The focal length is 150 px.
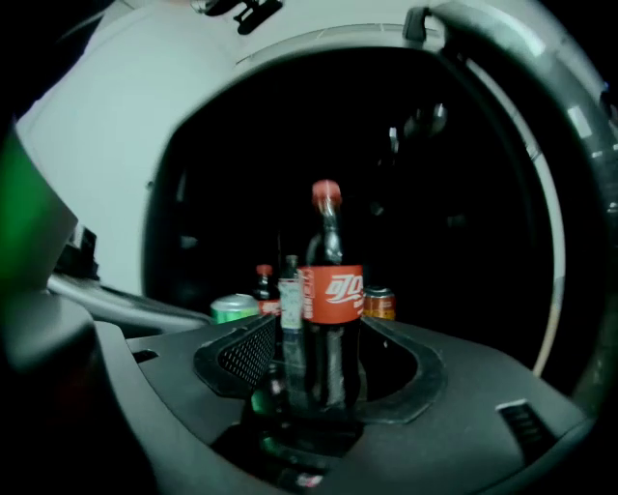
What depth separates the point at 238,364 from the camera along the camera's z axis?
0.05 meters

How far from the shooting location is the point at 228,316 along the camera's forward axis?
13.9cm

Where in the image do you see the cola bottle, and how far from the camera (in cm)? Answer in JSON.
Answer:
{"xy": [330, 290], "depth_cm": 8.1}

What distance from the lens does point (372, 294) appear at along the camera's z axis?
0.19 metres

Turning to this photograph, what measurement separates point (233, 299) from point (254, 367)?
0.11 m

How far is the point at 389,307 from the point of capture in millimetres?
175

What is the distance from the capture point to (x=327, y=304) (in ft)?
0.26

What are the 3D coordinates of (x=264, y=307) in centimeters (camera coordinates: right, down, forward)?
(-7.1, 9.4, 20.3)

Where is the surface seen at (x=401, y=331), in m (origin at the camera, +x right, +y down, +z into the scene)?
(0.047, 0.045, 0.063)

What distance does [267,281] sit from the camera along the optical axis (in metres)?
0.23

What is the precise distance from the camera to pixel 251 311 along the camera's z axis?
15.7 cm

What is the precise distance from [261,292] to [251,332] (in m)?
0.17

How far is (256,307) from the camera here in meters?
0.17
